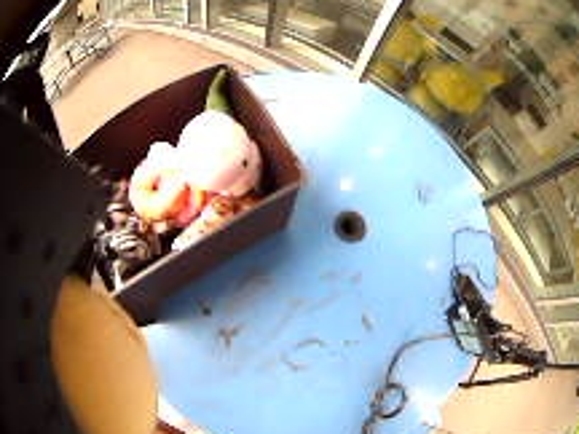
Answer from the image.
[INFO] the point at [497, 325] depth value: 23.7 cm
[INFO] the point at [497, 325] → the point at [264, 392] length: 49.6 cm
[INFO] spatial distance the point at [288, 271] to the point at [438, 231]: 41.5 cm
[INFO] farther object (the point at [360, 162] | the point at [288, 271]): the point at [360, 162]
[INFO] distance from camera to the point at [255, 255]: 39.4 cm
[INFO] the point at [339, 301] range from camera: 36.9 cm
